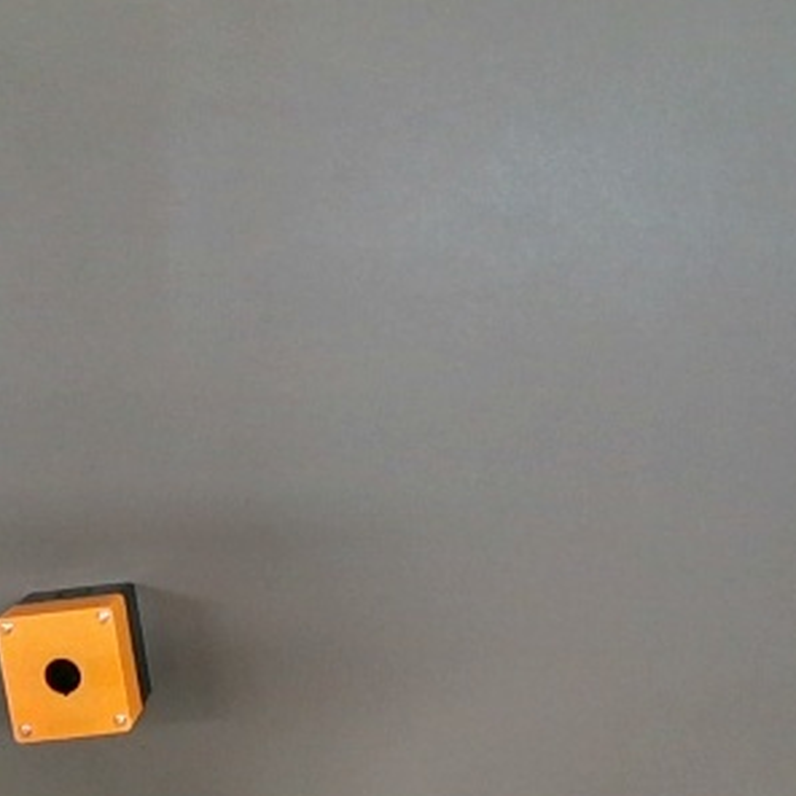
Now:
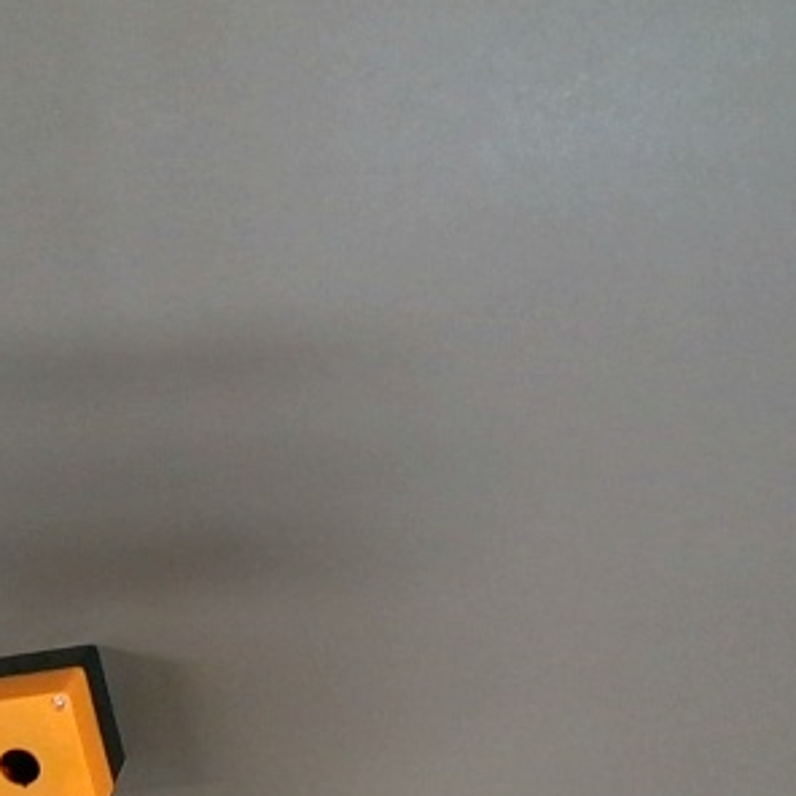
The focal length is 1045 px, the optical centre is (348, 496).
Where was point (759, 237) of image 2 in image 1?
[723, 244]
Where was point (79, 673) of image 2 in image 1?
[119, 599]
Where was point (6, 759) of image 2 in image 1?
[52, 668]
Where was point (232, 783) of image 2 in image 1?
[247, 719]
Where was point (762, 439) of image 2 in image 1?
[726, 419]
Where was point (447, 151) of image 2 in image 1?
[462, 161]
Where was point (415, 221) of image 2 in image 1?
[433, 218]
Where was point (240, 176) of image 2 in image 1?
[287, 174]
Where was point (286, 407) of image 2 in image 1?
[315, 373]
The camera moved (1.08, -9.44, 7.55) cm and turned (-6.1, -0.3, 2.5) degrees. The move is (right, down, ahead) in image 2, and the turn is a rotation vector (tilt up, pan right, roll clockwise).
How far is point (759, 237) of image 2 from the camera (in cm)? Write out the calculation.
Same point in image 1: (723, 244)
Lens distortion: small
With the camera's turn undone = (723, 244) rotated by (6.1, 0.3, -2.5) degrees = (728, 105)
Shift in y = 105 − 237 = -132 px
Pixels from centre = 105 − 496 = -391 px
Depth = (focal length × move down − pixels from centre × move ahead) ÷ shift = (1045 × (-9.44) − (-391) × 7.55) ÷ (-132) = (-9864.8 − (-2952.05)) ÷ (-132) = -6912.75 ÷ (-132) = 52.4 cm
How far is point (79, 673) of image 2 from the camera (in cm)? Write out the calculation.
Same point in image 1: (119, 599)
Lens distortion: small
With the camera's turn undone = (119, 599) rotated by (6.1, 0.3, -2.5) degrees = (128, 497)
Shift in y = 497 − 673 = -176 px
Pixels from centre = 497 − 496 = 1 px
Depth = (focal length × move down − pixels from centre × move ahead) ÷ shift = (1045 × (-9.44) − 1 × 7.55) ÷ (-176) = (-9864.8 − 7.55) ÷ (-176) = -9872.35 ÷ (-176) = 56.1 cm
